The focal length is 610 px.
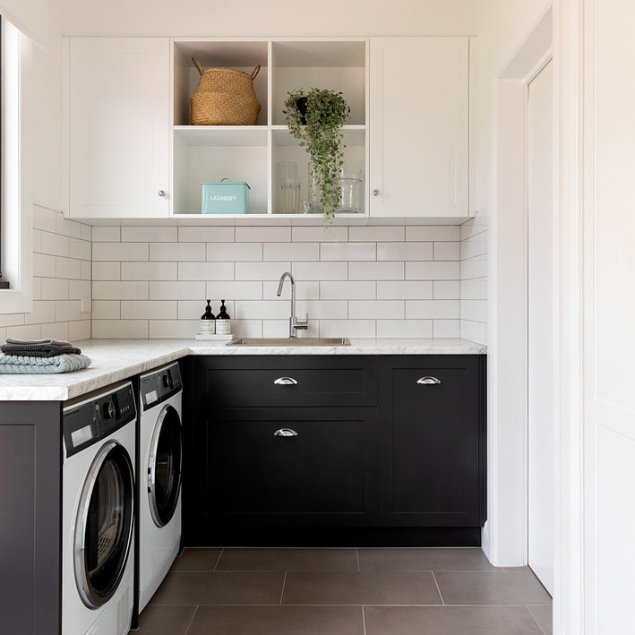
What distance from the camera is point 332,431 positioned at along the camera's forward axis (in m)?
2.81

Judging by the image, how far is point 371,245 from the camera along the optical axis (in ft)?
11.1

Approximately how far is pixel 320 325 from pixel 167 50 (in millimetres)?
1601

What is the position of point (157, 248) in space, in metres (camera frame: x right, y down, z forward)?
(-0.89, -0.38, 3.40)

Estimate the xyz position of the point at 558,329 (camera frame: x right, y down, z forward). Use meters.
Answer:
(0.76, 0.04, 1.92)

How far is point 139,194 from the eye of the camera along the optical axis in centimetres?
303

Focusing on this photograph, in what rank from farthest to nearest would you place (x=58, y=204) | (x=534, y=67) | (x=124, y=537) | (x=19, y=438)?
(x=58, y=204)
(x=534, y=67)
(x=124, y=537)
(x=19, y=438)

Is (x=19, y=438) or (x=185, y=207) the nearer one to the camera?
(x=19, y=438)

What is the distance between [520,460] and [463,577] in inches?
22.0

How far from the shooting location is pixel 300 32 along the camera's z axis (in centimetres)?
300

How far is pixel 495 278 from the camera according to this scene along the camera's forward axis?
2.68m

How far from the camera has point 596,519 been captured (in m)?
1.67

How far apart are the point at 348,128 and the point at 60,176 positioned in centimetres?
144

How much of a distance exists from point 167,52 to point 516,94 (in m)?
1.67

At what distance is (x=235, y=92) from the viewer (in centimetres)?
304

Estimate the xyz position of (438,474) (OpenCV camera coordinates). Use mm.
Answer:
(557, 722, 2815)

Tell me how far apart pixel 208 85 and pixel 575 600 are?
2686 millimetres

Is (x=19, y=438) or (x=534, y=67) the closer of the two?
(x=19, y=438)

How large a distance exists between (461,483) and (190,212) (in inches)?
77.9

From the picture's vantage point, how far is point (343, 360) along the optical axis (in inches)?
110

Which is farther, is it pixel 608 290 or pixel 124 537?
pixel 124 537

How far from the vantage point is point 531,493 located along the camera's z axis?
105 inches

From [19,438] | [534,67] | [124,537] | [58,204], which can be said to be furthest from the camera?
[58,204]
